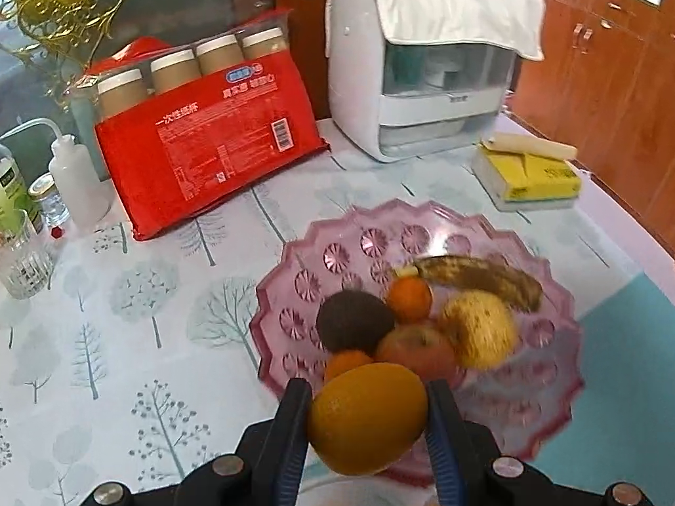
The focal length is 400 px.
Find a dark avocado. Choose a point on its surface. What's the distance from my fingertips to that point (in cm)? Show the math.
Where the fingertips would meet: at (360, 394), depth ≈ 13.1 cm
Dark avocado: at (354, 319), depth ≈ 32.0 cm
Forward = object depth - fingertip depth = 32.0 - 13.1 = 18.9 cm
Right of the fingertips ≈ -0.5 cm
Down from the fingertips ≈ -1.1 cm
Straight-line distance = √(forward² + right² + down²) = √(18.9² + (-0.5)² + (-1.1)²) = 18.9 cm
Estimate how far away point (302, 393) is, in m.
0.109
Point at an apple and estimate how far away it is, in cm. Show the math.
Location: (420, 349)
Edge pixels: (386, 335), (457, 365)
Size in the image = √((457 - 386)² + (365 - 335)²) = 77 px
Physical size ≈ 6.2 cm
Distance = focal length × physical size / size in the image = 400 × 6.2 / 77 = 32.2 cm
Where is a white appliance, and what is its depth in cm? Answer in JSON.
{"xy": [427, 35], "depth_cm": 39.6}
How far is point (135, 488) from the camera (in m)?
0.271
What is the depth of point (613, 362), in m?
0.372
